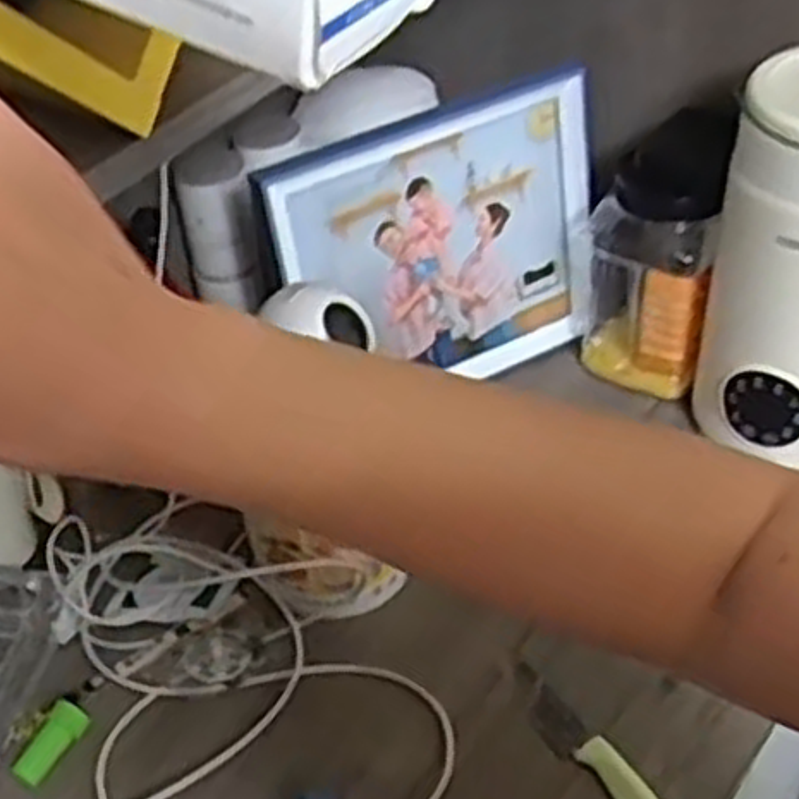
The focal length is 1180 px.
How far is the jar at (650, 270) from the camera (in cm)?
92.2
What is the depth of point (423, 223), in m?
0.92
